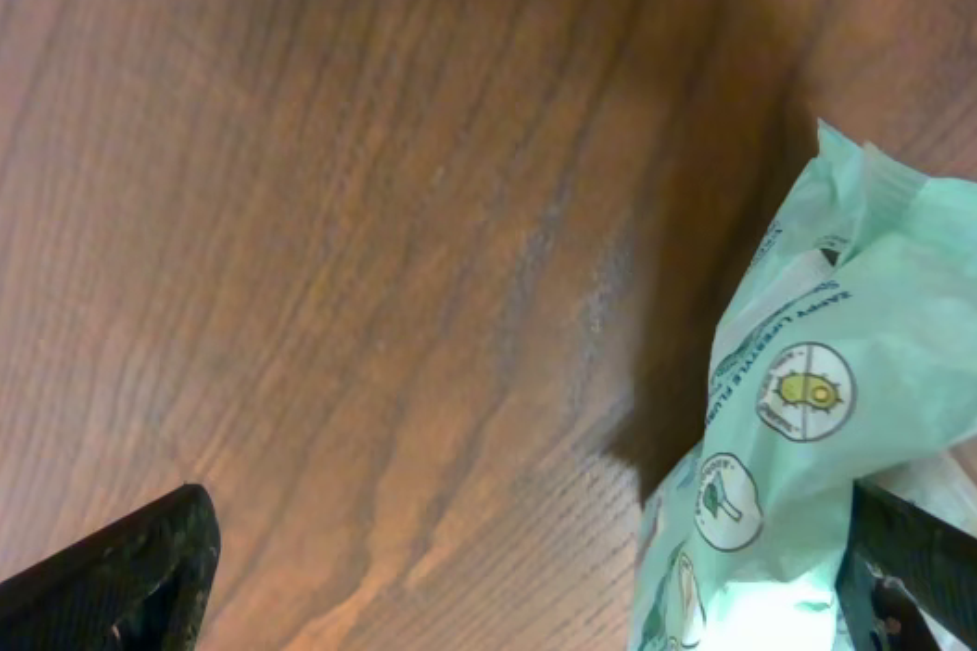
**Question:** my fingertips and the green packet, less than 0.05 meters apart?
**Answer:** Nope

